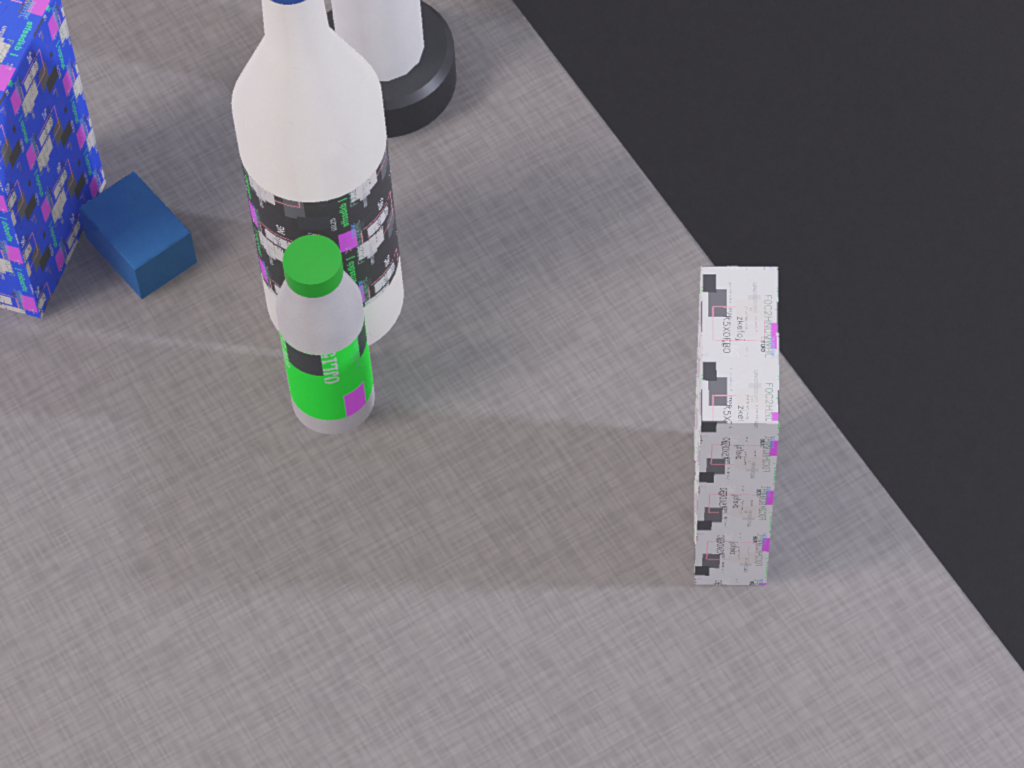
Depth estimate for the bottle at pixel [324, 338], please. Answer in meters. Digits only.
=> 1.66
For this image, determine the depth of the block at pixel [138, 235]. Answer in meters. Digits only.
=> 1.77
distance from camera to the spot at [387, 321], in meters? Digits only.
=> 1.77
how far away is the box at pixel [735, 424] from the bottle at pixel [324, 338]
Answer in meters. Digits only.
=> 0.24
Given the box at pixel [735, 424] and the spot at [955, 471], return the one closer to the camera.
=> box at pixel [735, 424]
